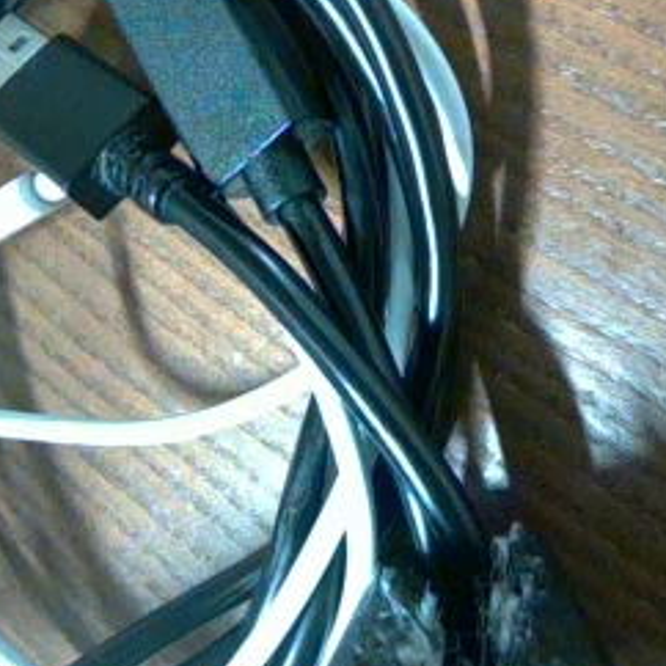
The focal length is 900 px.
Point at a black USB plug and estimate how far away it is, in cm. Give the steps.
Location: (56, 100)
Edge pixels: (22, 151), (102, 61)
Size in the image = √((102 - 22)² + (151 - 61)²) = 120 px
Real size ≈ 1.4 cm
Depth = focal length × real size / size in the image = 900 × 1.4 / 120 = 10.5 cm
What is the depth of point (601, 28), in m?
0.093
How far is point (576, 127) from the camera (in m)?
0.094
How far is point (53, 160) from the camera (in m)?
0.102
